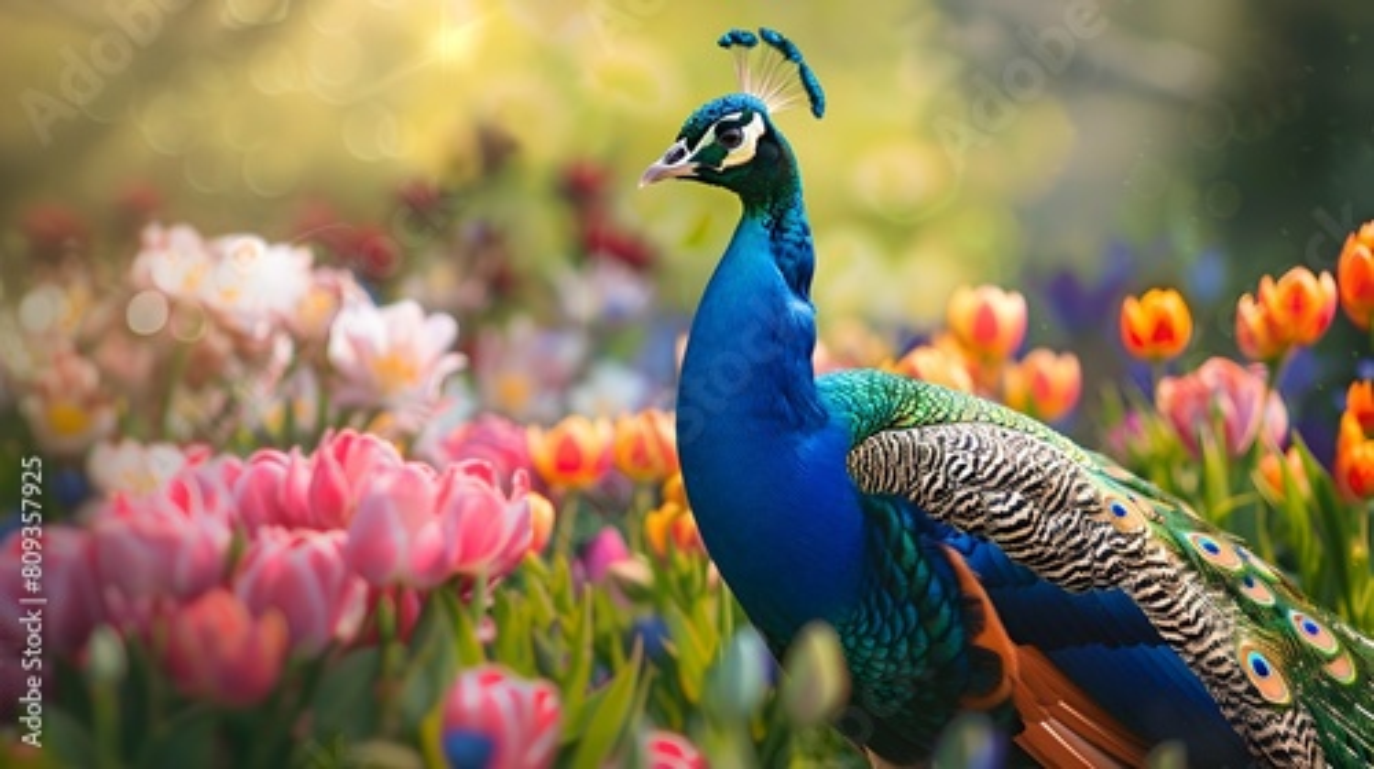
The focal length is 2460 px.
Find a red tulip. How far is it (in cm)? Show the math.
Position in the image: (303, 586)
Edges: (251, 545), (355, 630)
Size in the image = √((355 − 251)² + (630 − 545)²) = 134 px
Physical size ≈ 7.5 cm
Depth = focal length × physical size / size in the image = 2460 × 7.5 / 134 = 137.7 cm
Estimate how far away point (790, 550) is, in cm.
175.1
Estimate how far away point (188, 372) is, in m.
1.969
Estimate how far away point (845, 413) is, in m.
1.834
